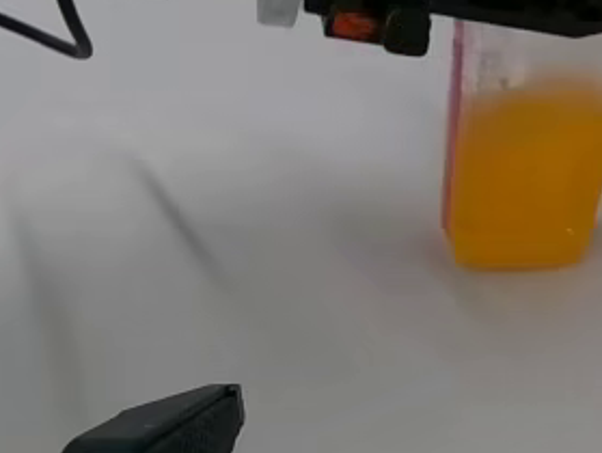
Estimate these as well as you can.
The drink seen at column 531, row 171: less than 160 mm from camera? Nope
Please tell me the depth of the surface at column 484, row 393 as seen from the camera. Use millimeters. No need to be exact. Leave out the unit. 264
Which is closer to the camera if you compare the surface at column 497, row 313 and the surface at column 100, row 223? surface at column 497, row 313
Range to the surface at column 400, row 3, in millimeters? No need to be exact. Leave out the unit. 240
